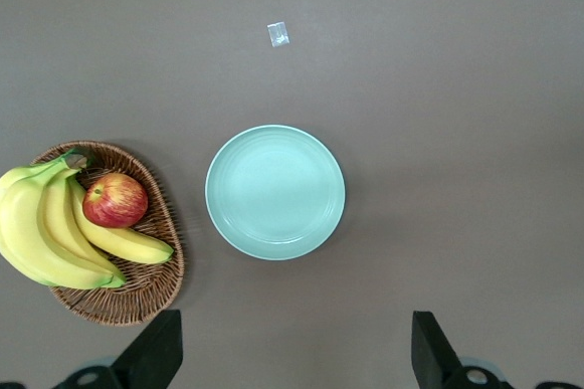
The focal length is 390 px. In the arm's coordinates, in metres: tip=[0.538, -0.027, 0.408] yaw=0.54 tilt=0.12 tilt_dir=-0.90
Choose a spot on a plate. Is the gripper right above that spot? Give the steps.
Plate: at (275, 193)
Where the gripper would land: (310, 157)
Error right in the picture ≈ -0.053 m
Error up in the picture ≈ -0.052 m
Picture right, in the arm's axes = (cos(yaw), sin(yaw)) = (cos(0.54), sin(0.54)) = (0.858, 0.514)
Picture up, in the arm's axes = (-sin(yaw), cos(yaw)) = (-0.514, 0.858)
Move = error right * picture right + error up * picture up = -0.053 * (0.858, 0.514) + (-0.052) * (-0.514, 0.858) = (-0.019, -0.072) m
New position = tip + move = (0.538, -0.027) + (-0.019, -0.072) = (0.519, -0.099) m
Distance to move = sqrt((-0.019)^2 + (-0.072)^2) = 0.074 m
Lined up (within 0.02 m)? 0.074 >= 0.02, so no
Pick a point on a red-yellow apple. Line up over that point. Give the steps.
Red-yellow apple: at (115, 202)
Where the gripper would land: (310, 157)
Error right in the picture ≈ -0.254 m
Error up in the picture ≈ -0.041 m
Picture right, in the arm's axes = (cos(yaw), sin(yaw)) = (cos(0.54), sin(0.54)) = (0.858, 0.514)
Picture up, in the arm's axes = (-sin(yaw), cos(yaw)) = (-0.514, 0.858)
Move = error right * picture right + error up * picture up = -0.254 * (0.858, 0.514) + (-0.041) * (-0.514, 0.858) = (-0.197, -0.166) m
New position = tip + move = (0.538, -0.027) + (-0.197, -0.166) = (0.341, -0.193) m
Distance to move = sqrt((-0.197)^2 + (-0.166)^2) = 0.258 m
Lined up before the move (within 0.02 m)? 0.258 >= 0.02, so no
